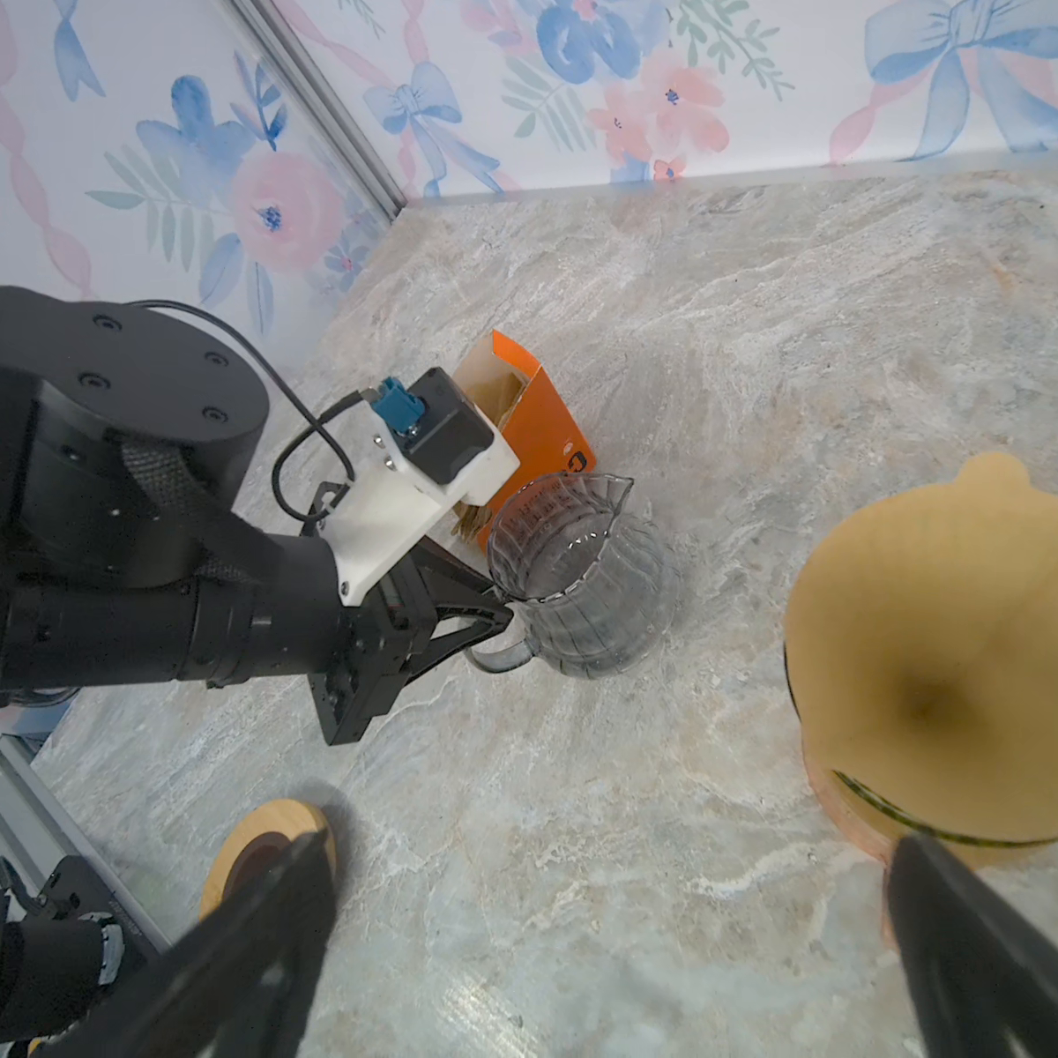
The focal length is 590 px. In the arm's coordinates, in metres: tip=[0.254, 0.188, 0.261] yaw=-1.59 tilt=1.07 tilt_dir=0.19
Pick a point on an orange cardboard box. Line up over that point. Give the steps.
Orange cardboard box: at (502, 380)
Where the gripper would land: (791, 904)
Error right in the picture ~ -0.132 m
Error up in the picture ~ 0.286 m
Picture right, in the arm's axes = (cos(yaw), sin(yaw)) = (cos(-1.59), sin(-1.59)) = (-0.019, -1.000)
Picture up, in the arm's axes = (-sin(yaw), cos(yaw)) = (1.000, -0.019)
Move = error right * picture right + error up * picture up = -0.132 * (-0.019, -1.000) + 0.286 * (1.000, -0.019) = (0.289, 0.127) m
Target = tip + move = (0.254, 0.188) + (0.289, 0.127) = (0.543, 0.315) m
Length of the move = sqrt(0.289**2 + 0.127**2) = 0.316 m
Lined up already (within 0.02 m)? 0.316 >= 0.02, so no
